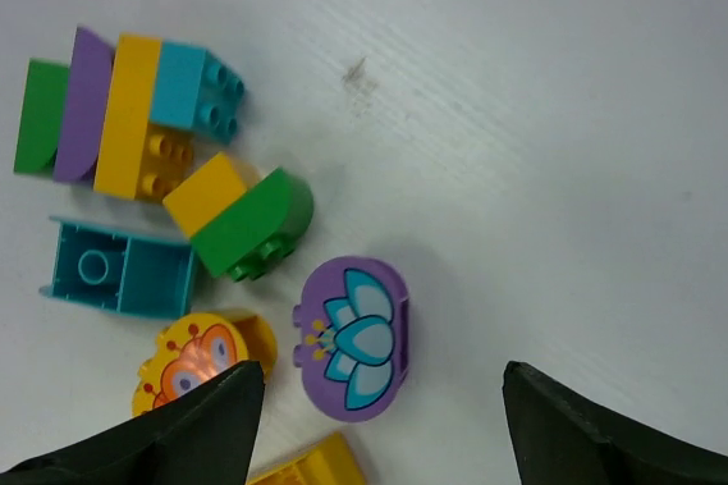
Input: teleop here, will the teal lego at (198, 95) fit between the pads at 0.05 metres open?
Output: yes
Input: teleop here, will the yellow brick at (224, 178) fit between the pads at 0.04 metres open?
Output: yes
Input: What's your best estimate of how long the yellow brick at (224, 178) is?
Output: 3.6 centimetres
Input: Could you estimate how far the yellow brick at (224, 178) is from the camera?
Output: 19.3 centimetres
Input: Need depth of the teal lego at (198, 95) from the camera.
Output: 19.4 centimetres
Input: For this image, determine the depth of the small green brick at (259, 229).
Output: 19.2 centimetres
